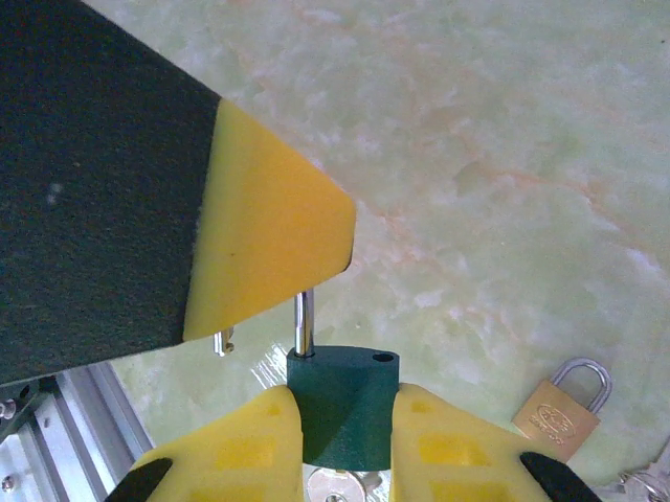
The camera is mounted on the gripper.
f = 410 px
camera range to the dark green padlock at x=343, y=413 ... 3.5 in
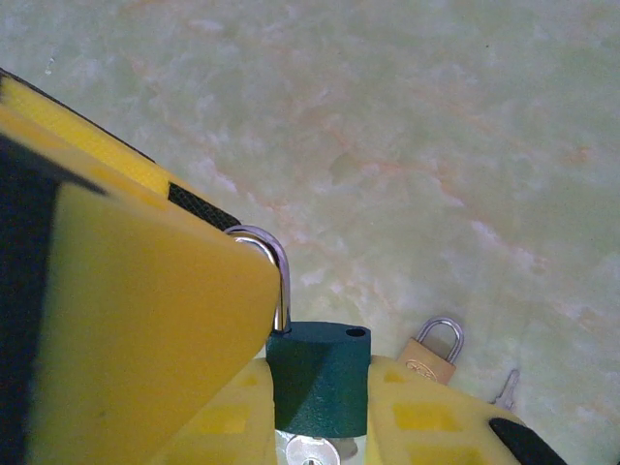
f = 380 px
camera range to the spot at pixel x=283, y=64 ... 9.6 in
